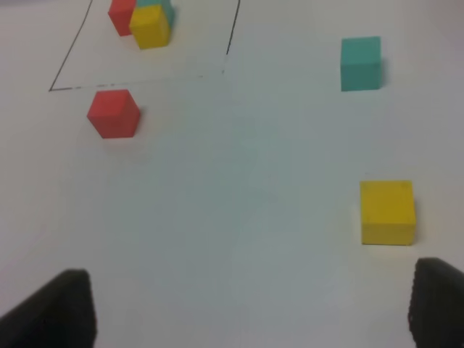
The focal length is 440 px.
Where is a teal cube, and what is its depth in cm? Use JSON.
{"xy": [361, 52], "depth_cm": 44.2}
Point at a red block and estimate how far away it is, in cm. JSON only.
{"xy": [113, 115], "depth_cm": 45.1}
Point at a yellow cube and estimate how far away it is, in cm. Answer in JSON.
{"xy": [387, 201], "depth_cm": 34.1}
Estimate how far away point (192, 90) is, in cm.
50.9
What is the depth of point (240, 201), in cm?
40.5
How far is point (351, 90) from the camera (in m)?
0.46
